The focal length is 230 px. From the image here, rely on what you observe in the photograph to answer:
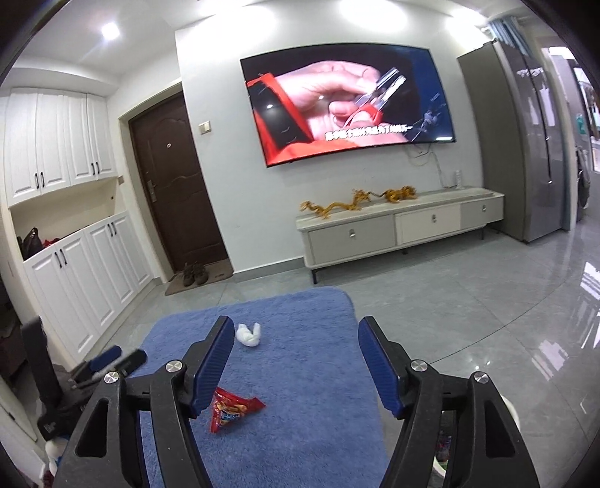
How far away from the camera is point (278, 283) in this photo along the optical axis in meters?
1.696

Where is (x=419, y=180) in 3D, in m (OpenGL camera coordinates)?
(0.981, 0.638, -1.578)

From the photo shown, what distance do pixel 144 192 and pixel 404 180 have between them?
2.548 meters

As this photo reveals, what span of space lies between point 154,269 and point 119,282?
0.550 m

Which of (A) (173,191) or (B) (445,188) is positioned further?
(A) (173,191)

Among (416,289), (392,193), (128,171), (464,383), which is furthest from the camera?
(128,171)

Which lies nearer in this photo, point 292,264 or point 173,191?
point 292,264

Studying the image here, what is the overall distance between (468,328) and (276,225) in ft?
4.624

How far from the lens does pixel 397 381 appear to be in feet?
0.229

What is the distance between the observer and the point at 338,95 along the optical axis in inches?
49.48

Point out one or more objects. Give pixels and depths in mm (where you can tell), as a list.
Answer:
- grey fridge (525, 150)
- white crumpled tissue (248, 334): 454 mm
- white trash bin (513, 411)
- red snack wrapper (231, 411): 279 mm

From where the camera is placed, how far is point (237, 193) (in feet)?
5.188

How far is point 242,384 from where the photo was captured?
0.366 meters

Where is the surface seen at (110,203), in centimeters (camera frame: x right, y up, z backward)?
(-200.8, 62.1, -183.5)

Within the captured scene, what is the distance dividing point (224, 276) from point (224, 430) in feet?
6.030

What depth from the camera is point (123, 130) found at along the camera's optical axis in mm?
1644

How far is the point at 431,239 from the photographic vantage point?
1486 mm

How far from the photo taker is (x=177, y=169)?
2023 millimetres
